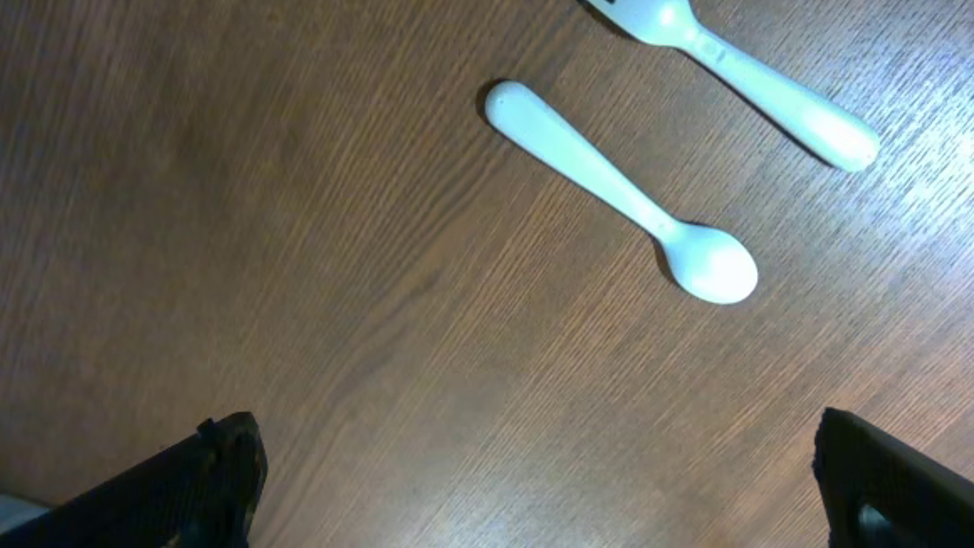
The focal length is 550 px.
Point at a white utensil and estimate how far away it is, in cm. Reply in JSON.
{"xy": [711, 263], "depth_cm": 25.9}
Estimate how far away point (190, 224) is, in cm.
26.4
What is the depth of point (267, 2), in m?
0.229
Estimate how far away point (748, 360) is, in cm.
28.7
